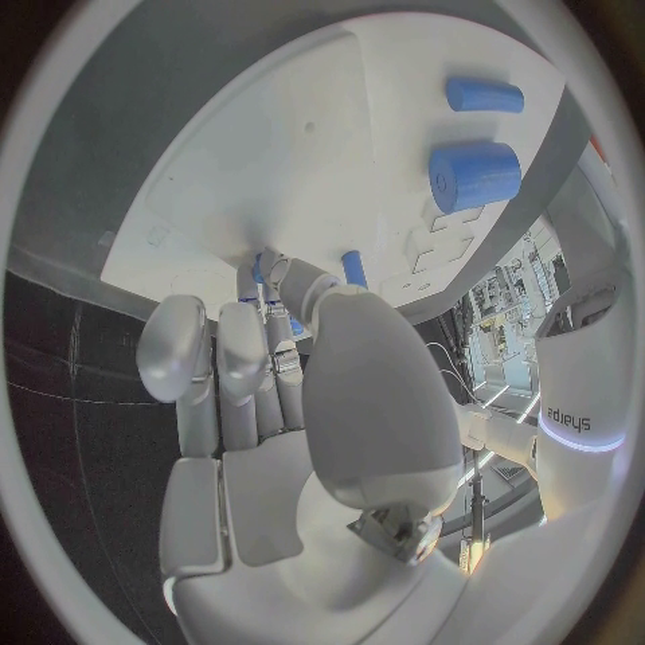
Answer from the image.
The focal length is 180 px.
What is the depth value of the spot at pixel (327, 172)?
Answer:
8.4 cm
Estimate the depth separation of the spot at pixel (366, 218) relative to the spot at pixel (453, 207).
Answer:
3.8 cm
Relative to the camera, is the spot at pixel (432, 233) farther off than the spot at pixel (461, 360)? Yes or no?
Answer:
no
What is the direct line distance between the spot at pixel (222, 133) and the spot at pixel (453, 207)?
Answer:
12.4 cm
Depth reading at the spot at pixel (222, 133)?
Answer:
5.4 cm
